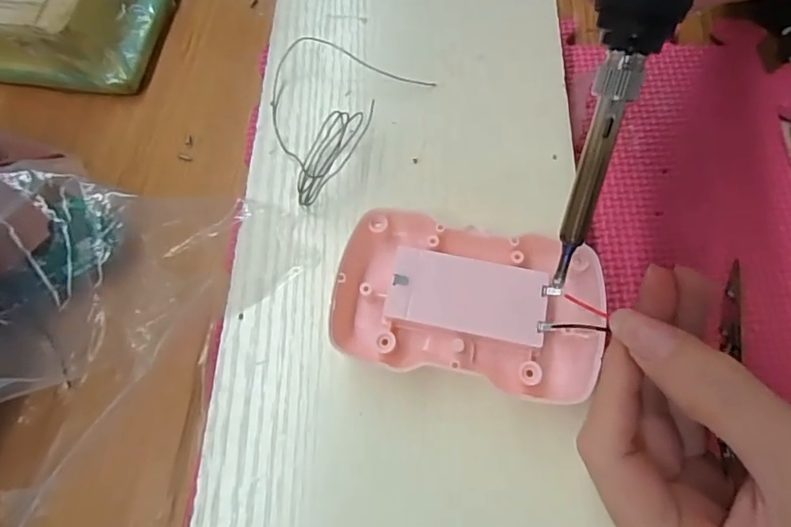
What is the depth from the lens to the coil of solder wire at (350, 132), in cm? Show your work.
Opposite edges: (302, 209), (434, 81)
Real size across the view ≈ 7.8 cm
Size in pixels = sqrt((434 - 302)^2 + (209 - 81)^2) = 184 px
Focal length ≈ 520 px
Depth = focal length * real size / size in pixels = 520 * 7.8 / 184 = 22.0 cm
